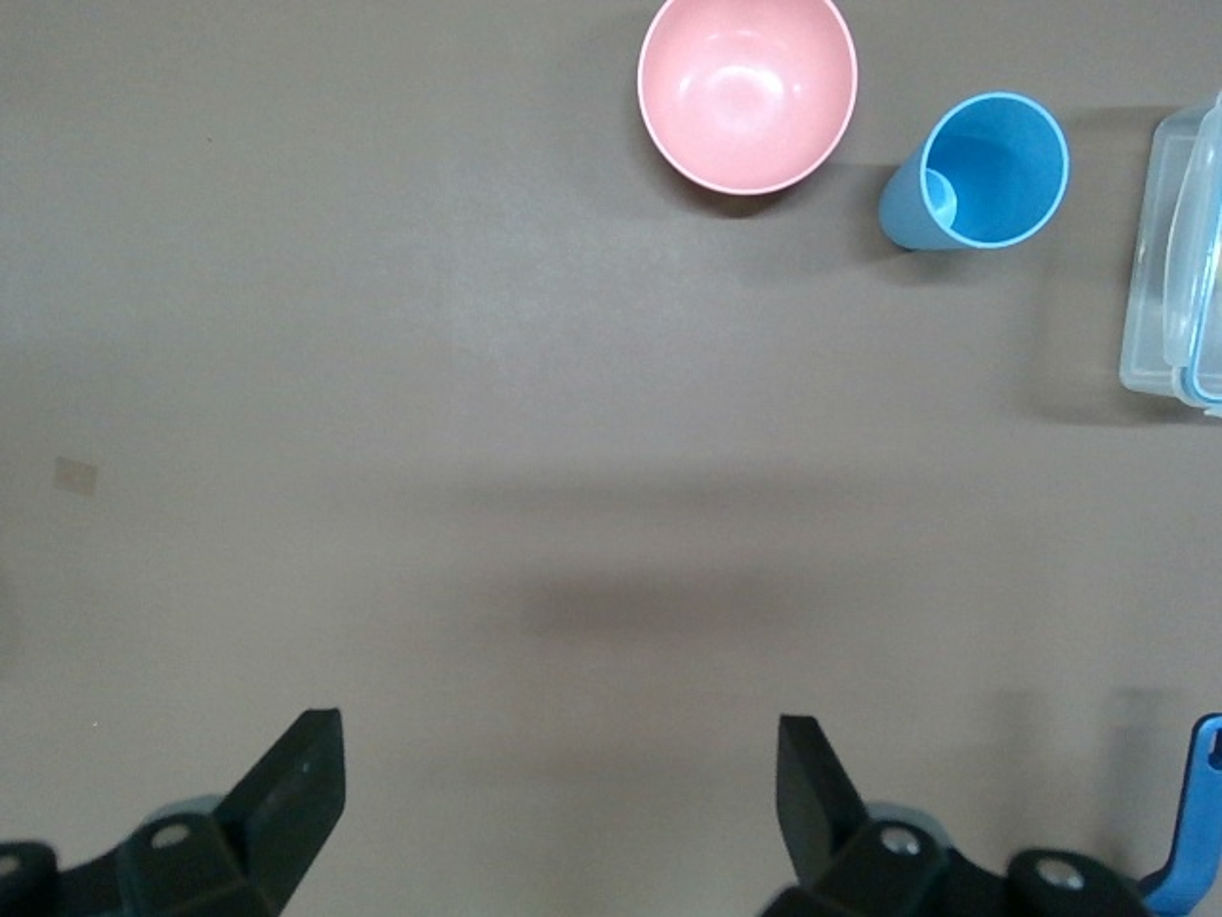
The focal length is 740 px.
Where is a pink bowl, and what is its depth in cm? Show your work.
Position in the image: (745, 81)
Endpoints: (638, 97), (854, 97)
Size in pixels = 854 − 638 = 216 px
Physical size ≈ 13.6 cm
Distance from the camera = focal length × physical size ÷ size in pixels = 740 × 13.6 ÷ 216 = 46.6 cm
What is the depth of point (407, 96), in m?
0.503
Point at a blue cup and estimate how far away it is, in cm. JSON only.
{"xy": [986, 180], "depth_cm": 47.7}
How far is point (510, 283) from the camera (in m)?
0.521
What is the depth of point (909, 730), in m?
0.568
